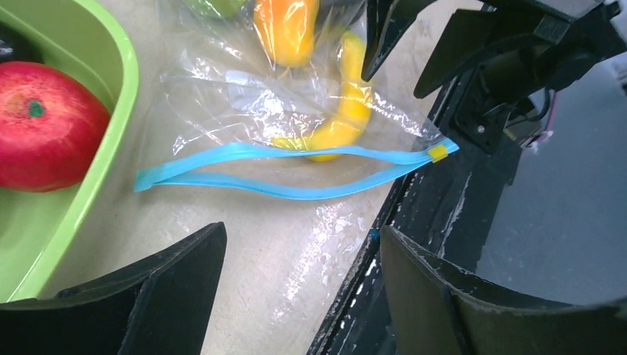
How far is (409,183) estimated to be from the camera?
0.346m

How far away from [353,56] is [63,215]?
292 millimetres

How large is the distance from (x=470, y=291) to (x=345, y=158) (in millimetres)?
254

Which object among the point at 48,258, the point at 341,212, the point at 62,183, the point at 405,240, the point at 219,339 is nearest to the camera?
the point at 405,240

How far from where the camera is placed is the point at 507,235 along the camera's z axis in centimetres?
37.2

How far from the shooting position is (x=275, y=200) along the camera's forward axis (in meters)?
0.286

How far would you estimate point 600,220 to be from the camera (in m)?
0.452

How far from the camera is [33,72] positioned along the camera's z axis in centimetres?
17.6

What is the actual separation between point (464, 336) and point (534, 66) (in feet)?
1.257

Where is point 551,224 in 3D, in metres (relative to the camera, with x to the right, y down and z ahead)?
(0.304, 0.059, 0.409)

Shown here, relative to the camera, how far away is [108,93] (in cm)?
23.9

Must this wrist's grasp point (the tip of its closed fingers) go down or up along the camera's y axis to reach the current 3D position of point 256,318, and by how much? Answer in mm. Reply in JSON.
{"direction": "down", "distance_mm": 87}

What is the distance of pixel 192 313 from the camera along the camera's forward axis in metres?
0.108

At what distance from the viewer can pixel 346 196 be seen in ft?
1.029

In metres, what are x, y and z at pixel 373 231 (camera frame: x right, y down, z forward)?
(0.055, 0.052, 0.315)

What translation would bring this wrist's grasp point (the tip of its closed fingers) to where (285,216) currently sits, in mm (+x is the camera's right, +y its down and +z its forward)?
(-22, 9, 137)

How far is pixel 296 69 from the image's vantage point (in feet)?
1.071

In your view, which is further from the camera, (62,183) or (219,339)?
(219,339)

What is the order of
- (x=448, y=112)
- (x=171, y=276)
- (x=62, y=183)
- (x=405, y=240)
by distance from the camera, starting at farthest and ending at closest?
(x=448, y=112) → (x=62, y=183) → (x=405, y=240) → (x=171, y=276)

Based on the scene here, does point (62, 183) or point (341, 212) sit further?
point (341, 212)

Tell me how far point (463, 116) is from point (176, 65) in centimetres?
32.3

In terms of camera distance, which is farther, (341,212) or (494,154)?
(494,154)

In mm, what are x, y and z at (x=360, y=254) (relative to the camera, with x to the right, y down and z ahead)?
(41, 72, 304)

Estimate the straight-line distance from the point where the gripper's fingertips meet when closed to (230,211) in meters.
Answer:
0.137

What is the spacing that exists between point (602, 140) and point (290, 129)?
525 mm

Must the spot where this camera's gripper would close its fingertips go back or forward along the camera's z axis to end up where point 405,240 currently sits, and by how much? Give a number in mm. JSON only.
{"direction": "back", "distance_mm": 30}

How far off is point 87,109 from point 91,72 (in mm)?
69
